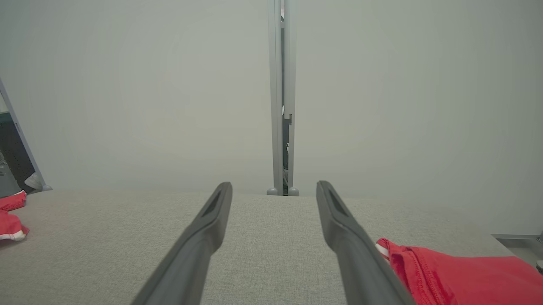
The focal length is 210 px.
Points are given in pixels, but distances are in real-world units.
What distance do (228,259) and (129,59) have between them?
0.684 meters

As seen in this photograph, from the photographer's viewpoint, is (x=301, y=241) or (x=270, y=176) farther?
(x=270, y=176)

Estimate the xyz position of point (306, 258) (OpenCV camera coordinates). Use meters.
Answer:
(0.046, 0.115, 0.270)

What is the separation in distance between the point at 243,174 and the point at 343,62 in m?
0.460

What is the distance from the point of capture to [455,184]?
25.75 inches

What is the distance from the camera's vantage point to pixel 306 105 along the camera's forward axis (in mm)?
633

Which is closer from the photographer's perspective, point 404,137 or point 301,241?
point 301,241

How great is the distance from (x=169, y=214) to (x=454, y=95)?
76.9 centimetres

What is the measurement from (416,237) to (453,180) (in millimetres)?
499

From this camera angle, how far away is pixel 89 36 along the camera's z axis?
60.4 centimetres

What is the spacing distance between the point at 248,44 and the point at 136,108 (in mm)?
416

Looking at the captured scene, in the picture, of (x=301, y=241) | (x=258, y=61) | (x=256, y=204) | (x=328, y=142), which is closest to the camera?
(x=301, y=241)

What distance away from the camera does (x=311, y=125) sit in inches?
25.73

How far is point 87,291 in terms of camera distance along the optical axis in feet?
0.752

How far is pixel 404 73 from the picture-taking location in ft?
1.850

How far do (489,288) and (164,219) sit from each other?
1.398ft

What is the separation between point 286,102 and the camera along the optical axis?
2.094 ft

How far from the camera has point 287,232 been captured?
32.0cm

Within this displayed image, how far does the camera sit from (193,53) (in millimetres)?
603

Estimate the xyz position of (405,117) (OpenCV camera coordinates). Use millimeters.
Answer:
(391, -153, 604)

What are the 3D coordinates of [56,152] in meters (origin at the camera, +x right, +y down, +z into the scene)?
(-0.814, -0.064, 0.765)

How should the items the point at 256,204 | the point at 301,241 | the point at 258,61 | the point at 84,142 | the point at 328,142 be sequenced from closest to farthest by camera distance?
the point at 301,241, the point at 256,204, the point at 258,61, the point at 328,142, the point at 84,142
